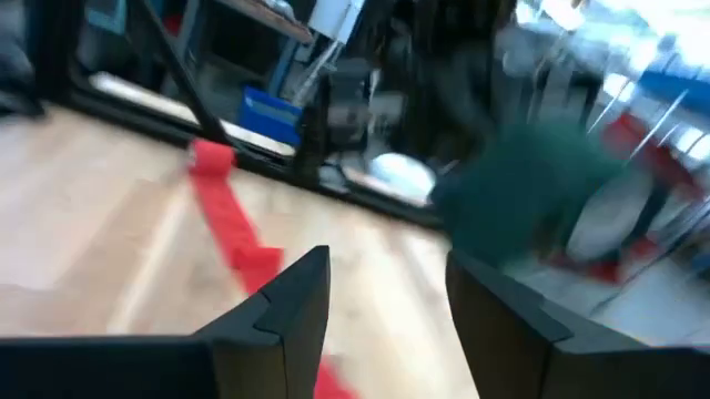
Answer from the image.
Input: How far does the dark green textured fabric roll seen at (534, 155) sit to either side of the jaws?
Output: 6.8 cm to the right or so.
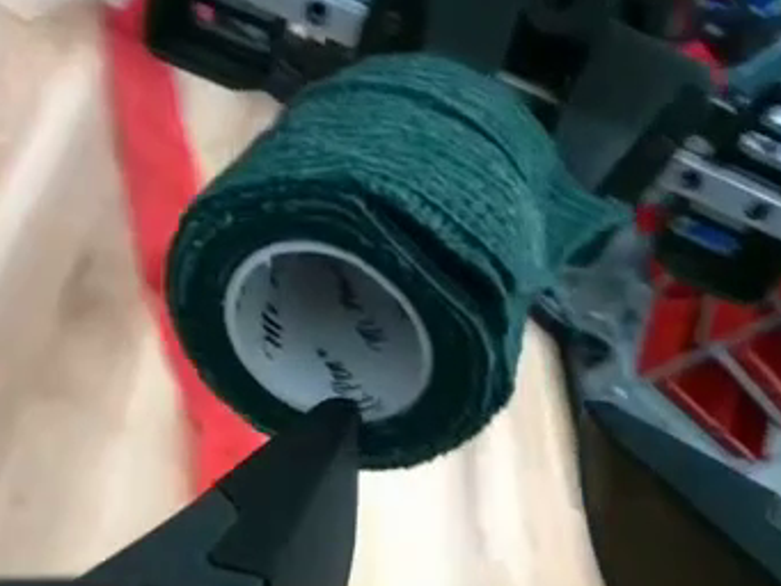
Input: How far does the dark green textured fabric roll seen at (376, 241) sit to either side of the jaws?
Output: 1.4 cm to the left or so.
